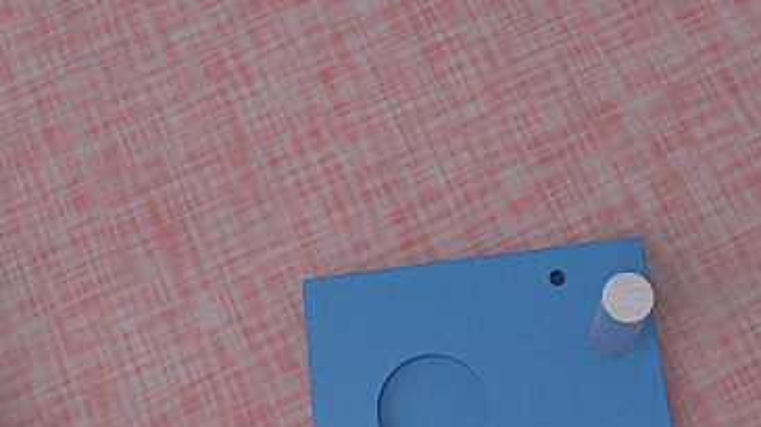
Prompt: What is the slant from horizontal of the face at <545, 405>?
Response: About 0 deg.

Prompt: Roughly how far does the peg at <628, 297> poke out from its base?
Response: About 6 cm.

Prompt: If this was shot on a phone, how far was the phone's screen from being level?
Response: About 18 deg.

